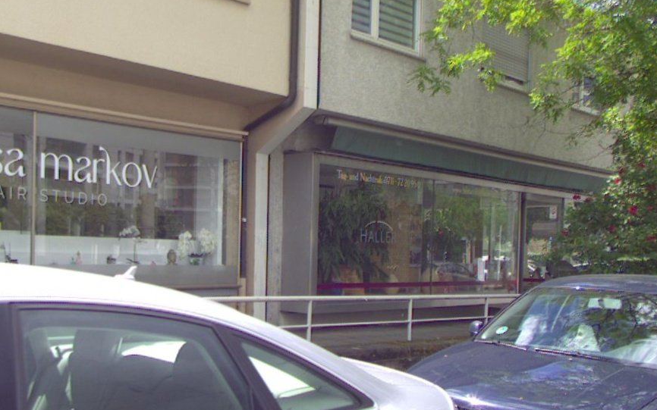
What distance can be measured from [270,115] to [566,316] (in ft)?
17.2

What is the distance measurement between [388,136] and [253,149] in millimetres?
2531

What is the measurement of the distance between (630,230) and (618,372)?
7.21 m

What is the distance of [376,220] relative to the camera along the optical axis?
12.6m

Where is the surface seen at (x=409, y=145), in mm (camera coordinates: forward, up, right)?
(13003, 920, 1259)

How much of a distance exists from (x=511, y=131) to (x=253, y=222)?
628 centimetres

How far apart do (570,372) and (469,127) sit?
9.68m

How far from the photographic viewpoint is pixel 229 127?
1012 cm

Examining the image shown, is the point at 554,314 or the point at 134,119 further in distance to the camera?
the point at 134,119

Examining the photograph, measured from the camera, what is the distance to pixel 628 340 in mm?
6339

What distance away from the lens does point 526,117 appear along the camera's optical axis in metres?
15.6

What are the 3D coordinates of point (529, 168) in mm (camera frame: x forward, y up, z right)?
(16343, 666, 3914)

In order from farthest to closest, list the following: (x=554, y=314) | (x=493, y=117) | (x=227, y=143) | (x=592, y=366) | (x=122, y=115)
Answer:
(x=493, y=117)
(x=227, y=143)
(x=122, y=115)
(x=554, y=314)
(x=592, y=366)

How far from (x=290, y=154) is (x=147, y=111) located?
2654 mm

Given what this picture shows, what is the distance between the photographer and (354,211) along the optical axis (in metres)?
12.5

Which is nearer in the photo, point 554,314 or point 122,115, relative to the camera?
point 554,314

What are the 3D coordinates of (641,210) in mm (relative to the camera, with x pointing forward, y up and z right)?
(11686, -114, 4290)

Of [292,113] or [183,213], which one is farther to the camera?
[183,213]

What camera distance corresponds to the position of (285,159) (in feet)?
38.5

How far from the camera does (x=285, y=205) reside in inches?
461

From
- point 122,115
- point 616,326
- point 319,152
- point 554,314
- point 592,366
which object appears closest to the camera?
point 592,366

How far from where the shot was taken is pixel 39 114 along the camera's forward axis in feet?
26.4

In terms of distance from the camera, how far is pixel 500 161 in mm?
15369
